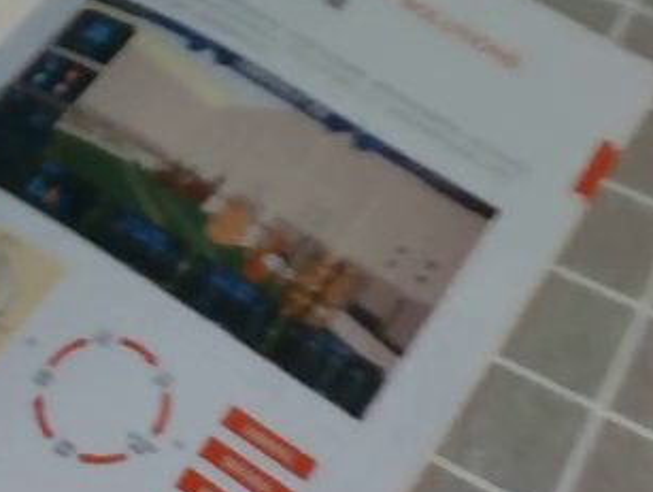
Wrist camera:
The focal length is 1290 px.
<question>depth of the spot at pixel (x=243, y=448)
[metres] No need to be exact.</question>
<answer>0.39 metres.</answer>
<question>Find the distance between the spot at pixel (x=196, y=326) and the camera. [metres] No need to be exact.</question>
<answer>0.41 metres.</answer>
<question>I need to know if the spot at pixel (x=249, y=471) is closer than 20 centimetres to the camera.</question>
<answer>Nope.</answer>
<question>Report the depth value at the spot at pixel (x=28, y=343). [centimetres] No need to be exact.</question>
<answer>40 centimetres.</answer>
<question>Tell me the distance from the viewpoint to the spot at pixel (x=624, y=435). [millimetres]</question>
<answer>392 millimetres.</answer>
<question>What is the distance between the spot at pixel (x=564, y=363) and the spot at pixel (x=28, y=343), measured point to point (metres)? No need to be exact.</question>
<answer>0.17 metres.</answer>
